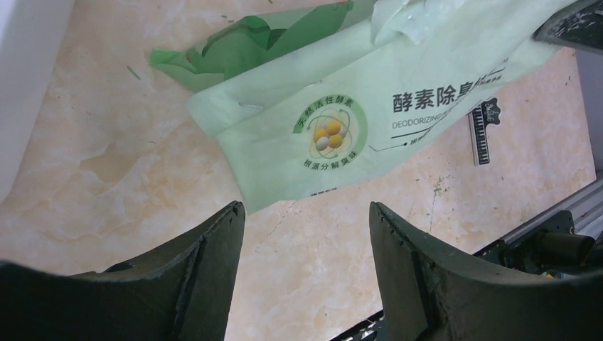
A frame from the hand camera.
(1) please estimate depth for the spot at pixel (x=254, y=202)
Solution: 0.184 metres
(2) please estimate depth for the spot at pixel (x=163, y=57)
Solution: 0.272 metres
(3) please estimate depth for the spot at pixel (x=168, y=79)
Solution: 0.274 metres
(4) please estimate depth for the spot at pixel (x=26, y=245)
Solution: 0.229 metres
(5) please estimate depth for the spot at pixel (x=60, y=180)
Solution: 0.239 metres
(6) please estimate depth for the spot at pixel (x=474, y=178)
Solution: 0.446 metres
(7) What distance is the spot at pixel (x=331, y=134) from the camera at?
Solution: 0.173 metres
